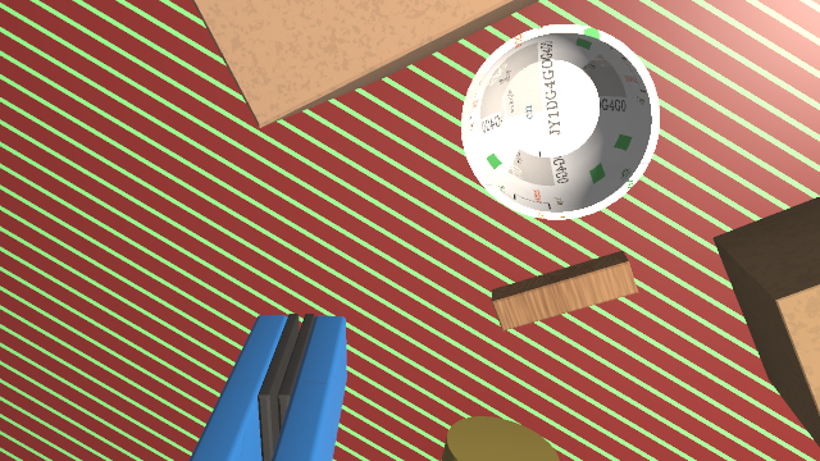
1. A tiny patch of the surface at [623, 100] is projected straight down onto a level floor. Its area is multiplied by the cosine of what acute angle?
roughly 73°
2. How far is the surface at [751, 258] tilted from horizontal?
roughly 90°
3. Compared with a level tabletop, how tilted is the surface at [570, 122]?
roughly 0°
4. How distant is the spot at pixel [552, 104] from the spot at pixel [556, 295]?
roughly 8 cm
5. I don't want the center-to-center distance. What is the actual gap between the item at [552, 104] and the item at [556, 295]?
roughly 4 cm
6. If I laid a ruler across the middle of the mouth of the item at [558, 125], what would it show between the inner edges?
roughly 6 cm
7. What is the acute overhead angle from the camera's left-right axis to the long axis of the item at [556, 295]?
roughly 20°
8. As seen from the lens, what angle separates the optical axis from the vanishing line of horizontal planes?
roughly 73°
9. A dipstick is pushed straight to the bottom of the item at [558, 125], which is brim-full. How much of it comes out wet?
roughly 5 cm
